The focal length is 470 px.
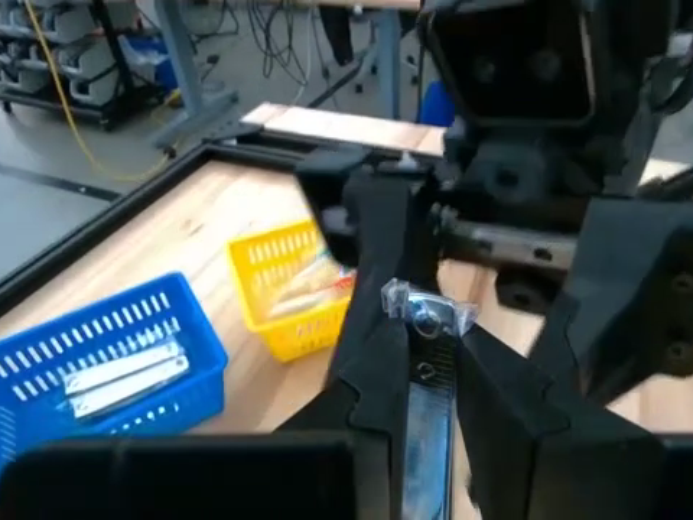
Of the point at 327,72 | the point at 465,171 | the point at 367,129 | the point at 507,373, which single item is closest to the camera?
the point at 507,373

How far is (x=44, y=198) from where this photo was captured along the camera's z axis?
2317 millimetres

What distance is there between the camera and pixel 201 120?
2.83m

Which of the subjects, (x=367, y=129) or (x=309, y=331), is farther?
(x=367, y=129)

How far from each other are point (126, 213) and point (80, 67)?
2515mm

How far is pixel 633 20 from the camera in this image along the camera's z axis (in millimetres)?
116

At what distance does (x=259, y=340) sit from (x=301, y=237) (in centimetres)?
9.6

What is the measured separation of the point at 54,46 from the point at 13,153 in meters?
0.61

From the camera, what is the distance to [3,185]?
2438mm

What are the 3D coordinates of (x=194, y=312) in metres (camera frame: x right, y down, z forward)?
(-0.109, 0.038, 0.347)

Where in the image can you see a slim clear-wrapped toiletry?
[425, 317]

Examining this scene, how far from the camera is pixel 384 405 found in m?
0.07

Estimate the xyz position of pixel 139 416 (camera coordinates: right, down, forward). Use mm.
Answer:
(-124, 95, 292)

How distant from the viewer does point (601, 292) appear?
0.11m

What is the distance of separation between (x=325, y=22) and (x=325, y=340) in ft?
9.07

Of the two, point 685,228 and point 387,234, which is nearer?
point 685,228

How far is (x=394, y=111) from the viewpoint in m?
2.28

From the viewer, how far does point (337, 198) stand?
19.2cm
